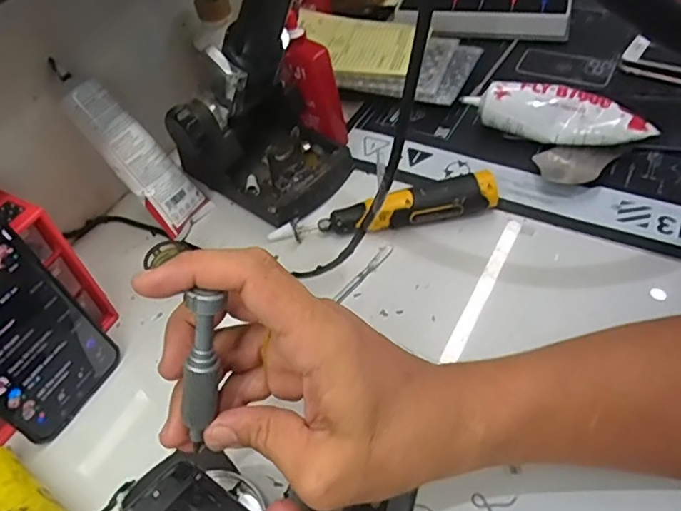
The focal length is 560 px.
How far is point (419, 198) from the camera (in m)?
0.447
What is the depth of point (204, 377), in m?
0.246
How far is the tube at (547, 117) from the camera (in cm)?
50.0
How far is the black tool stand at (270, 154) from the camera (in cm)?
48.4
